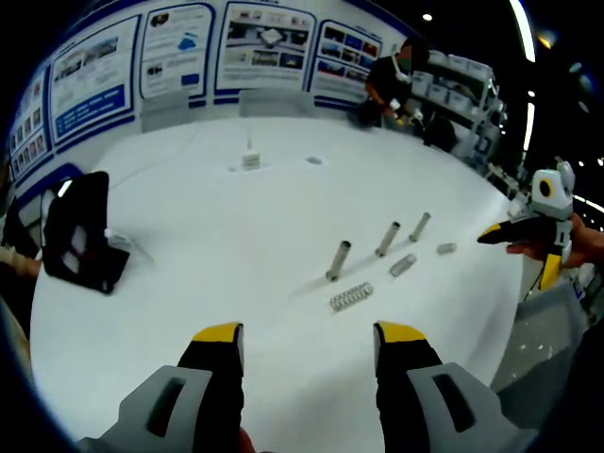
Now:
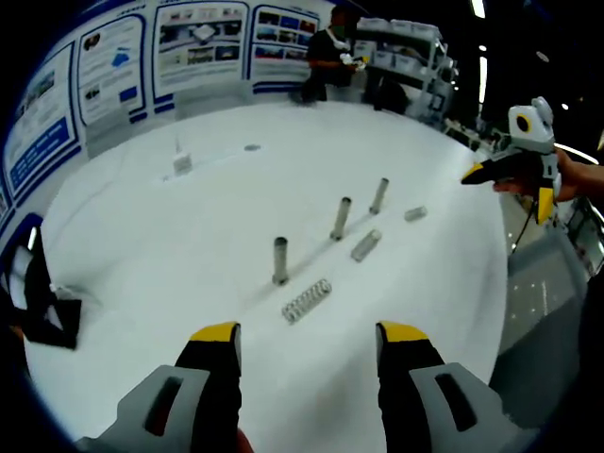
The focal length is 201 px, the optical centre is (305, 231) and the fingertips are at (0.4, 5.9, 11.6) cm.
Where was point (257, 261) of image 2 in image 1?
[310, 261]
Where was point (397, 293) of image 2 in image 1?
[421, 308]
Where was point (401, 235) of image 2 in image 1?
[432, 264]
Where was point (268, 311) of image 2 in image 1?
[316, 301]
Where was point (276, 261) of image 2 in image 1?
[335, 259]
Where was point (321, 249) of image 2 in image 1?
[367, 260]
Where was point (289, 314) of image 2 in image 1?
[337, 304]
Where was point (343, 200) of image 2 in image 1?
[393, 224]
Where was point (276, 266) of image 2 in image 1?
[334, 264]
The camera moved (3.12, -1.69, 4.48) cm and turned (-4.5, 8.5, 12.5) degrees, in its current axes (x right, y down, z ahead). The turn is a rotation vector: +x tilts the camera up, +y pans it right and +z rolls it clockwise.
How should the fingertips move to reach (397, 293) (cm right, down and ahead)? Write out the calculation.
Match in image 1: (421, 308)
Lens distortion: too large to triangulate
Depth ≈ 19.9 cm
Right of the camera ≈ 10.3 cm
Down from the camera ≈ 6.9 cm
From the fingertips = (right, down, depth) - fingertips = (10.3, 6.9, 19.9) - (0.4, 5.9, 11.6) = (9.9, 1.0, 8.3) cm
Between the fingers? no
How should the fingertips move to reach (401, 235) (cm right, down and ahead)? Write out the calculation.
Match in image 1: (432, 264)
Lens distortion: too large to triangulate
Depth ≈ 26.7 cm
Right of the camera ≈ 13.9 cm
Down from the camera ≈ 0.6 cm
From the fingertips = (right, down, depth) - fingertips = (13.9, 0.6, 26.7) - (0.4, 5.9, 11.6) = (13.5, -5.3, 15.1) cm
Between the fingers? no
